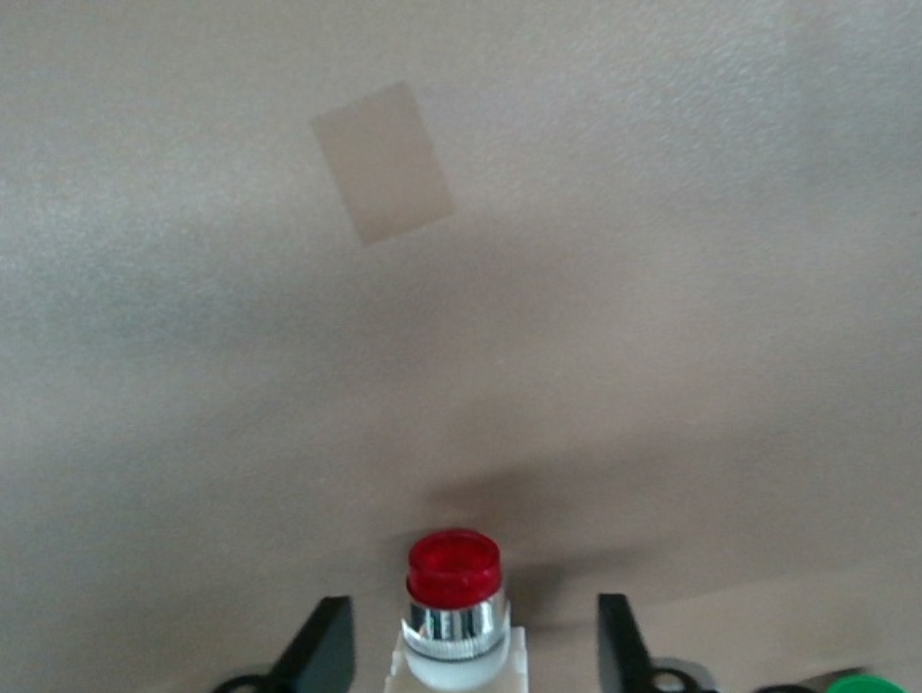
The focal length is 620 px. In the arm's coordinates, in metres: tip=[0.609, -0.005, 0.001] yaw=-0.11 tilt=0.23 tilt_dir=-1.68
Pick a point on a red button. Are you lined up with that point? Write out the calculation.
Red button: at (455, 574)
Where the gripper would land: (476, 624)
Error right in the picture ~ -0.003 m
Error up in the picture ~ 0.022 m
Picture right, in the arm's axes = (cos(yaw), sin(yaw)) = (cos(-0.11), sin(-0.11)) = (0.994, -0.110)
Picture up, in the arm's axes = (-sin(yaw), cos(yaw)) = (0.110, 0.994)
Move = error right * picture right + error up * picture up = -0.003 * (0.994, -0.110) + 0.022 * (0.110, 0.994) = (-0.001, 0.022) m
Target = tip + move = (0.609, -0.005) + (-0.001, 0.022) = (0.608, 0.017) m
Distance to move = sqrt((-0.001)**2 + 0.022**2) = 0.022 m
Lined up (within 0.02 m)? 0.022 >= 0.02, so no
